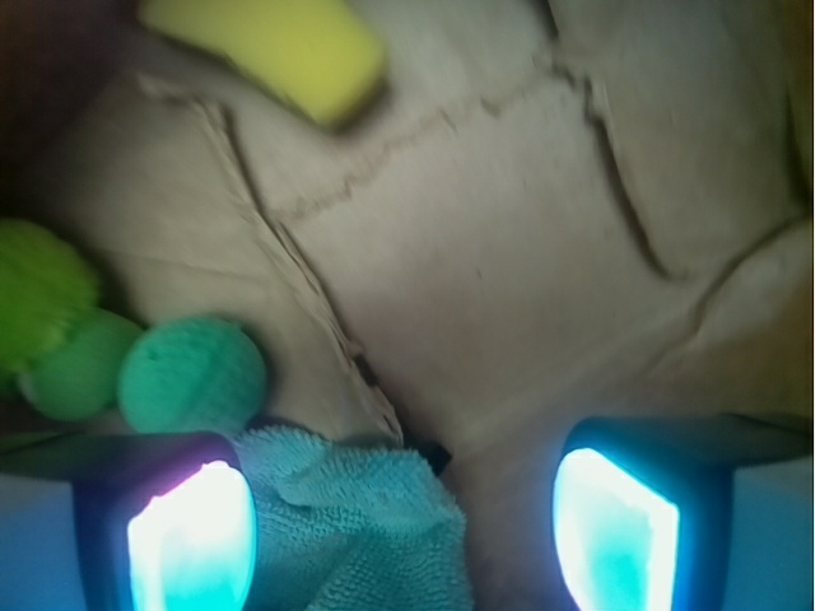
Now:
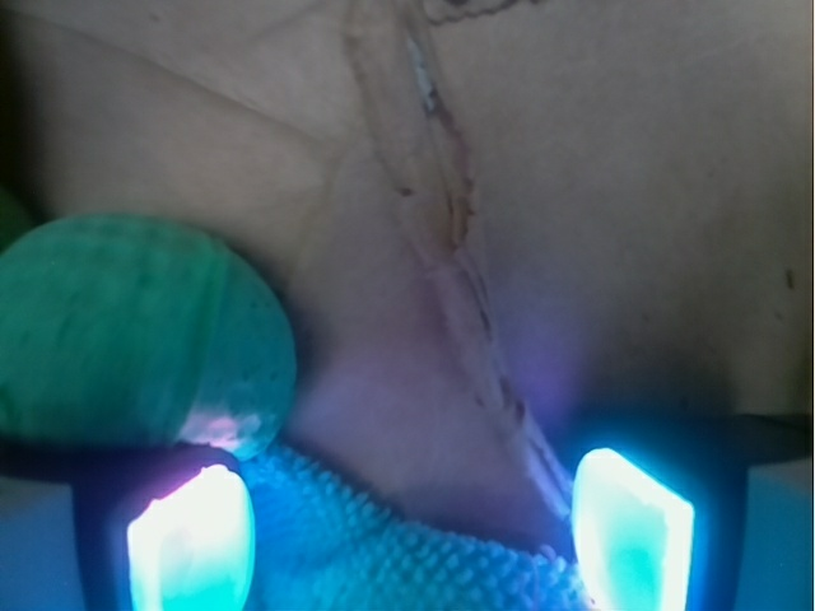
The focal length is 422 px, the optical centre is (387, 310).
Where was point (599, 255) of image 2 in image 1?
[387, 291]
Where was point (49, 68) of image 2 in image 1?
[139, 273]
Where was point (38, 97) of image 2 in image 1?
[136, 285]
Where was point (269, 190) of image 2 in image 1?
[245, 301]
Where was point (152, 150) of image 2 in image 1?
[193, 297]
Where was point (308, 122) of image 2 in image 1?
[254, 271]
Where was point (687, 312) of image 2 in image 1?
[435, 303]
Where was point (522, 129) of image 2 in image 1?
[338, 252]
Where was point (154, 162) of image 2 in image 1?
[195, 301]
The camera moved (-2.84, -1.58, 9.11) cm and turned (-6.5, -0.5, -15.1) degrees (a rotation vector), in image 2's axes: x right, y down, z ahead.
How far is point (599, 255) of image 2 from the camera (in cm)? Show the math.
Match in image 1: (387, 291)
Lens distortion: small
Without the rotation = (387, 291) rotated by (6.5, 0.5, 15.1) degrees = (402, 244)
Parallax in x = 402 - 599 = -197 px
Pixels from centre = 402 - 387 = 15 px
Depth = (focal length * move right - pixels from centre * move ahead) / parallax = (422 * (-2.84) - 15 * 9.11) / (-197) = (-1198.48 - 136.65) / (-197) = -1335.13 / (-197) = 6.8 cm
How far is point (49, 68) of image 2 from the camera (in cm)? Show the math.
Match in image 1: (139, 273)
Lens distortion: too large to triangulate
Depth by eye ≈ 6.1 cm
